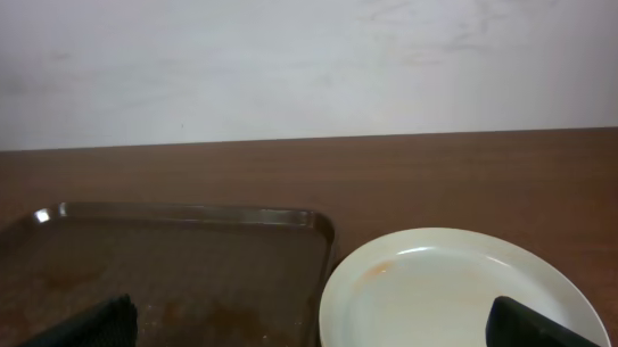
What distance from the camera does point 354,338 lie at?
10.87 inches

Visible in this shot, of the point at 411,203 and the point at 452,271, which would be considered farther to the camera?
the point at 411,203

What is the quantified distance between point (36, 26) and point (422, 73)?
625 millimetres

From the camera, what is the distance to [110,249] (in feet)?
1.350

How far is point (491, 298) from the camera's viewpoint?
29.5 cm

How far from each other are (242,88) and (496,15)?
0.381 meters

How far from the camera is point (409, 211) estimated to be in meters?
0.417

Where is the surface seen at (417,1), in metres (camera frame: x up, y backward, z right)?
(0.231, -0.497, 0.146)

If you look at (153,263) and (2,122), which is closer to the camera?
(153,263)

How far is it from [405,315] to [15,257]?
1.425 ft

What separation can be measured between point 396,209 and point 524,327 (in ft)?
1.143

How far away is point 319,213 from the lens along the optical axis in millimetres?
400

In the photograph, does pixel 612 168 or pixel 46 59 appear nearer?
pixel 612 168

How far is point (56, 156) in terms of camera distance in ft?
2.279

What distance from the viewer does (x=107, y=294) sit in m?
0.349

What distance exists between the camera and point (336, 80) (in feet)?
1.869

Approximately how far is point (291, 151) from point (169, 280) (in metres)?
0.292

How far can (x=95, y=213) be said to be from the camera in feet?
1.592

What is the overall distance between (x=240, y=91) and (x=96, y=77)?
25.9 cm

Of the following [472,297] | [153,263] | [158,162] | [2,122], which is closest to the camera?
[472,297]

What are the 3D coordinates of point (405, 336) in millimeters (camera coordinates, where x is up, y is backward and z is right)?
(-122, -274, 73)

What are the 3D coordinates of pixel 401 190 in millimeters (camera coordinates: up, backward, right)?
(-21, -455, 114)

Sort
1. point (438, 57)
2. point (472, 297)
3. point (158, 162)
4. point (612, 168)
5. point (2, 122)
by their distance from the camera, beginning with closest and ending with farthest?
point (472, 297) < point (612, 168) < point (438, 57) < point (158, 162) < point (2, 122)
